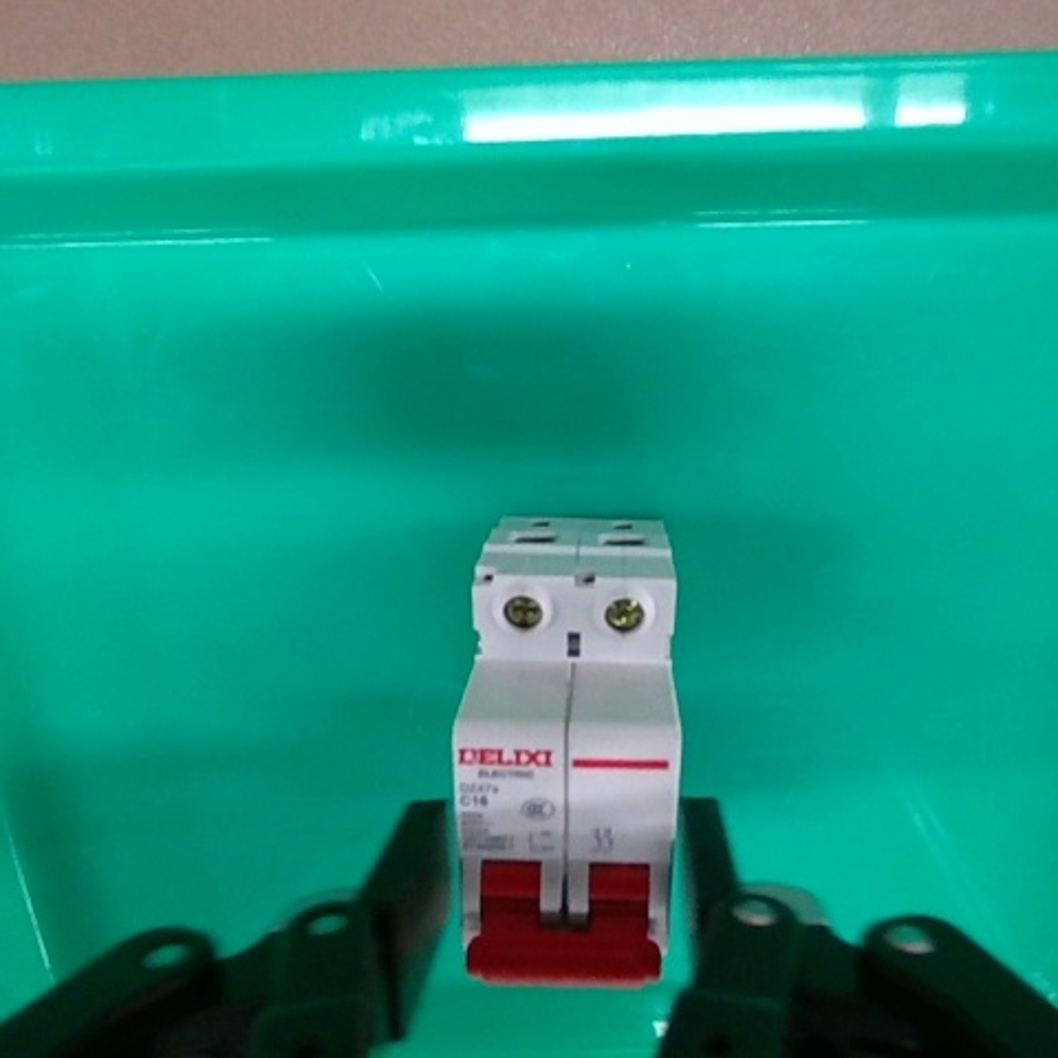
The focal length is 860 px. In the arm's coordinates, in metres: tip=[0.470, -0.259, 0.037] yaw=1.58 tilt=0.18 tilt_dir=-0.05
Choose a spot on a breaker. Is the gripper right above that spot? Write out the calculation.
Breaker: at (567, 728)
Where the gripper would land: (562, 842)
Offset right in the image ≈ 0.003 m
Offset up in the image ≈ 0.037 m
Image right, in the arm's axes = (cos(yaw), sin(yaw)) = (cos(1.58), sin(1.58)) = (-0.009, 1.000)
Image up, in the arm's axes = (-sin(yaw), cos(yaw)) = (-1.000, -0.009)
Move = offset right * image right + offset up * image up = 0.003 * (-0.009, 1.000) + 0.037 * (-1.000, -0.009) = (-0.037, 0.003) m
New position = tip + move = (0.470, -0.259) + (-0.037, 0.003) = (0.433, -0.256) m
Length of the move = sqrt((-0.037)^2 + 0.003^2) = 0.037 m
Lined up (within 0.02 m)? 0.037 >= 0.02, so no
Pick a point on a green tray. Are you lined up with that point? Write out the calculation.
Green tray: at (175, 439)
Where the gripper would land: (562, 842)
Offset right in the image ≈ -0.083 m
Offset up in the image ≈ 0.072 m
Image right, in the arm's axes = (cos(yaw), sin(yaw)) = (cos(1.58), sin(1.58)) = (-0.009, 1.000)
Image up, in the arm's axes = (-sin(yaw), cos(yaw)) = (-1.000, -0.009)
Move = offset right * image right + offset up * image up = -0.083 * (-0.009, 1.000) + 0.072 * (-1.000, -0.009) = (-0.071, -0.084) m
New position = tip + move = (0.470, -0.259) + (-0.071, -0.084) = (0.399, -0.343) m
Length of the move = sqrt((-0.071)^2 + (-0.084)^2) = 0.110 m
Lined up (within 0.02 m)? 0.110 >= 0.02, so no
